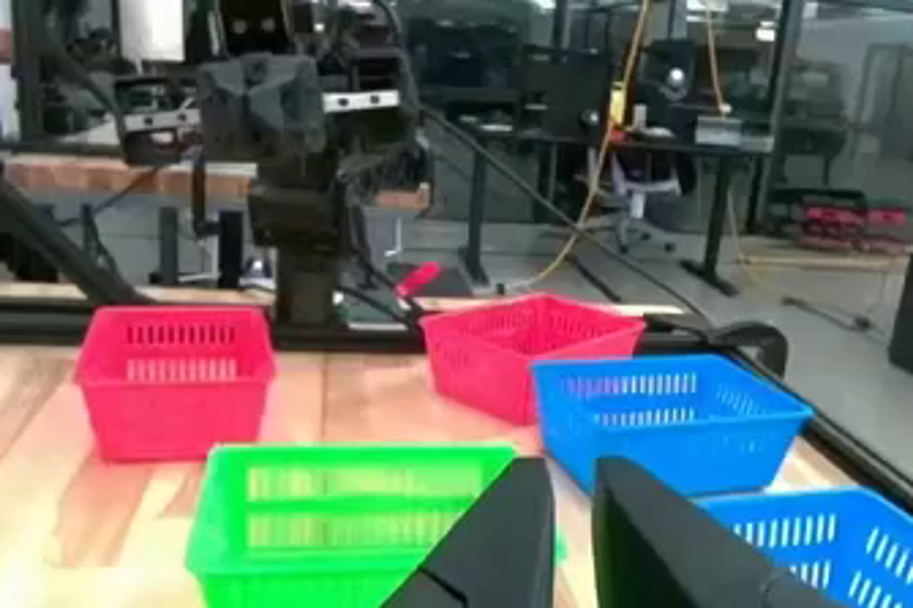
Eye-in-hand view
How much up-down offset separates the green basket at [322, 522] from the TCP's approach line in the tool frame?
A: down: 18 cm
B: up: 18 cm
A

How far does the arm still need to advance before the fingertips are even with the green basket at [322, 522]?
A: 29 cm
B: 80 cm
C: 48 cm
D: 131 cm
A

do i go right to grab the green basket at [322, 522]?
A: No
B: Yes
A

